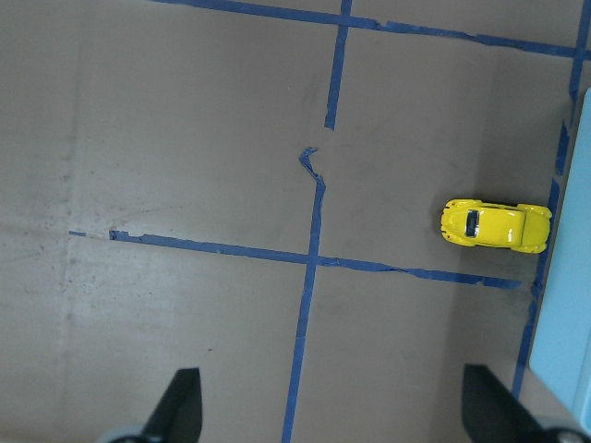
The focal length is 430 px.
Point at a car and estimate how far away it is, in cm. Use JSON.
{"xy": [497, 225], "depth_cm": 40.3}
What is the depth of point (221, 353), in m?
0.453
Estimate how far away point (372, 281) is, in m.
0.446
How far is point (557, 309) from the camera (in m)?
0.418
